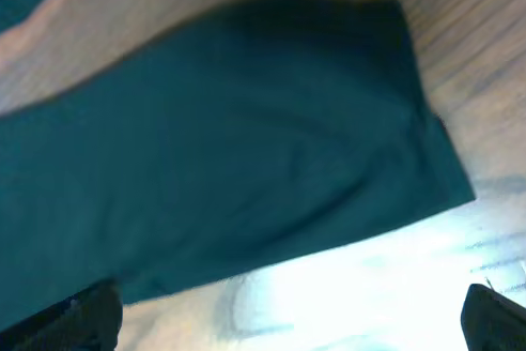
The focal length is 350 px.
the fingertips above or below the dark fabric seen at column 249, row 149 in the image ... below
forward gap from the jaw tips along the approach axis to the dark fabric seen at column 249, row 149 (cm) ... 11
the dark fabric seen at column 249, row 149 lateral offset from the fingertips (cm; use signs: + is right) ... -2
